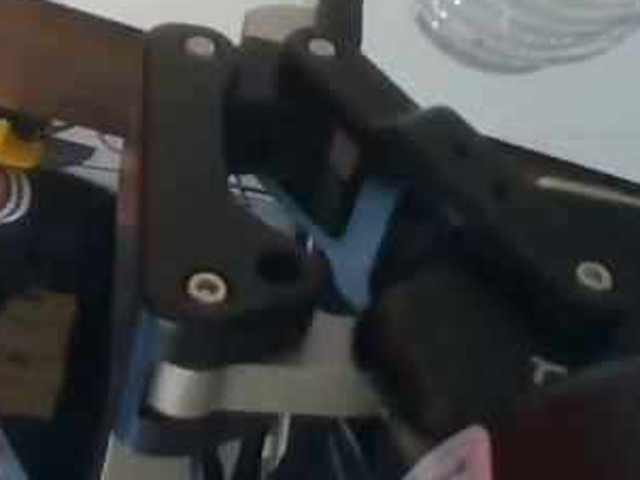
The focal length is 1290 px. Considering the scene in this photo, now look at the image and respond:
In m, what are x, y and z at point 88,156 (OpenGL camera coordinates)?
(-0.265, 0.097, -1.509)

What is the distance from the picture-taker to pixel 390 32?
1.843 ft

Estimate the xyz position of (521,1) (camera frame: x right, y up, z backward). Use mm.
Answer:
(47, 56, -297)

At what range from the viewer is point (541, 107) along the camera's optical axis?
636mm

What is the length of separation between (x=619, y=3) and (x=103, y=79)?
0.740 m

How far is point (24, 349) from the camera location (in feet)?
11.345

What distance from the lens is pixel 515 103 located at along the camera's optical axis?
641 mm

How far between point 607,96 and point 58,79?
0.548 metres

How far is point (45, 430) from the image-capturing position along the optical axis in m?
3.488

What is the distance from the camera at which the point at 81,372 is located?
11.511 feet

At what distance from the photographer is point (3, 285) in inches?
77.75

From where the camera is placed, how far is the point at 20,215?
1.742 metres

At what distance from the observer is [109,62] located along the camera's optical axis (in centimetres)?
92.1

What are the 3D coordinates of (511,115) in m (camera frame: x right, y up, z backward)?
(0.100, 0.065, -0.668)
